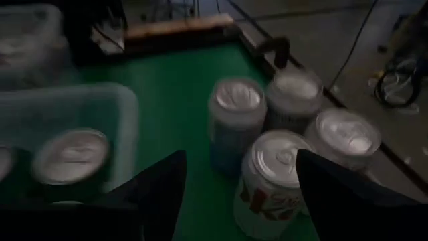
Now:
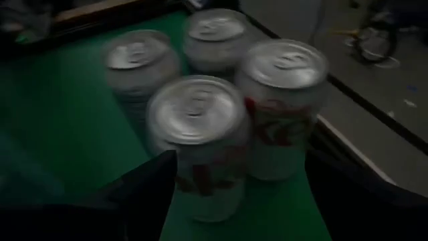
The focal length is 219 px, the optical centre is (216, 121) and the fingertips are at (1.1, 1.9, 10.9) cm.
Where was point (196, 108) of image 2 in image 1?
[285, 158]
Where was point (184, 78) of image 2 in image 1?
[278, 132]
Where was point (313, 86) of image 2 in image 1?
[366, 155]
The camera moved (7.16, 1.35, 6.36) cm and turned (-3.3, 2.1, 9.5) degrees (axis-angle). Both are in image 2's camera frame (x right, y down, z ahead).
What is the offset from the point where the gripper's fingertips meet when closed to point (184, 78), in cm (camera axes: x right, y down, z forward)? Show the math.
Match in image 1: (278, 132)
Lens distortion: small
Corrected for the turn = (278, 132) rotated by (3.3, -2.1, -9.5) degrees = (269, 110)
Shift in x = 269 - 184 = 85 px
Pixels from centre = 269 - 216 = 53 px
Depth = (focal length * move right - pixels from centre * move ahead) / shift = (219 * 7.16 - 53 * 6.36) / 85 = (1568.04 - 337.08) / 85 = 1230.96 / 85 = 14.5 cm
Right of the camera = (x - centre x) * depth / focal length = (184 - 216) * 14.5 / 219 = -2.1 cm
Down from the camera = (y - centre y) * depth / focal length = (78 - 121) * 14.5 / 219 = -2.8 cm
Offset = (right, down, depth) - fingertips = (-2.1, -2.8, 14.5) - (1.1, 1.9, 10.9) = (-3.2, -4.7, 3.6) cm
Between the fingers? no
